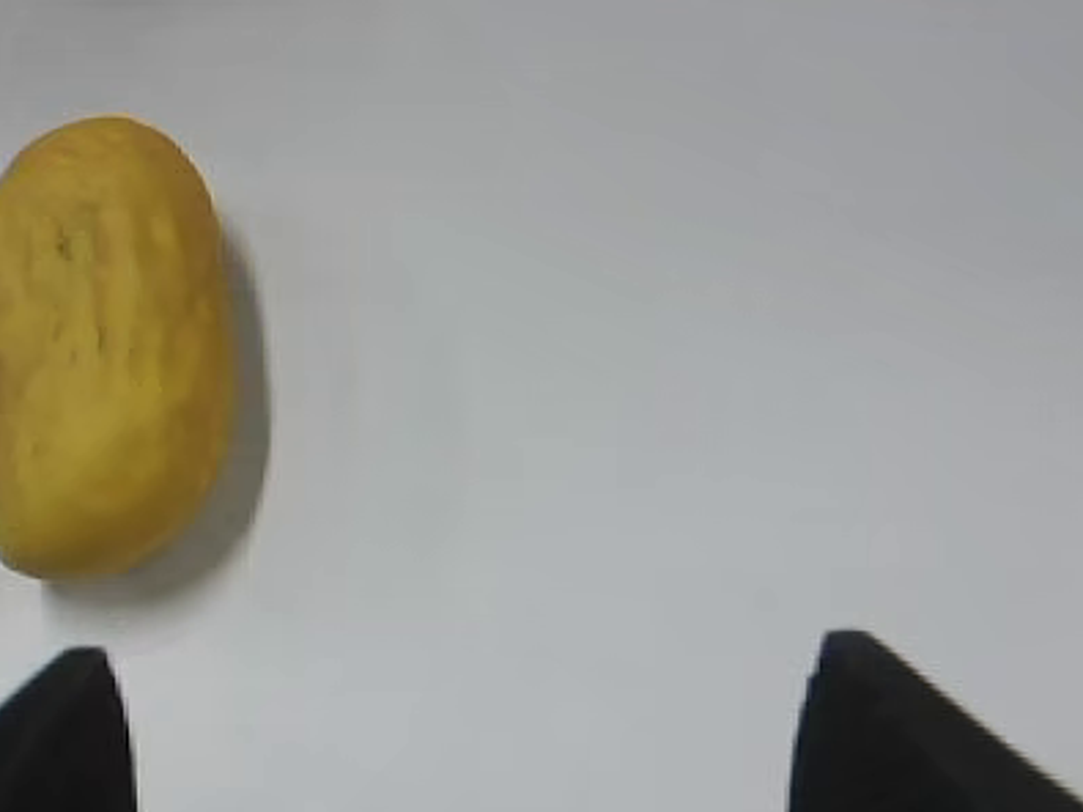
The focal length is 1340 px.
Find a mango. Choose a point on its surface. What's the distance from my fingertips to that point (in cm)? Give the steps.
Where the fingertips would meet: pixel (472, 756), depth ≈ 12.1 cm
Mango: pixel (91, 256), depth ≈ 30.5 cm
Ahead = object depth - fingertip depth = 30.5 - 12.1 = 18.4 cm
Right of the fingertips ≈ -8.8 cm
Down from the fingertips ≈ -7.5 cm
Distance = √(ahead² + right² + down²) = √(18.4² + (-8.8)² + (-7.5)²) = 21.7 cm
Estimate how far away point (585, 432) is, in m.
0.351
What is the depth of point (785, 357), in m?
0.363
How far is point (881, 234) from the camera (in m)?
0.380
